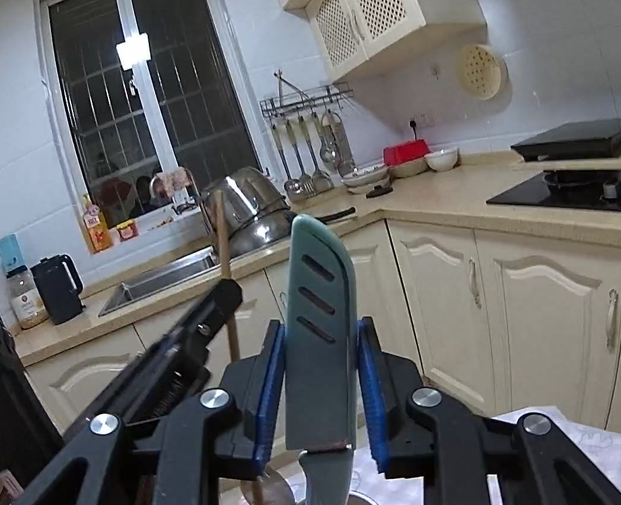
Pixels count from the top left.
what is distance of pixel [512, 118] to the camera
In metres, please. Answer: 1.152
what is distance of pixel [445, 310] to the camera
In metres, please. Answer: 1.068
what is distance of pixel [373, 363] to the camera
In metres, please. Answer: 0.097
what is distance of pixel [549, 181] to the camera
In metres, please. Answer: 0.769
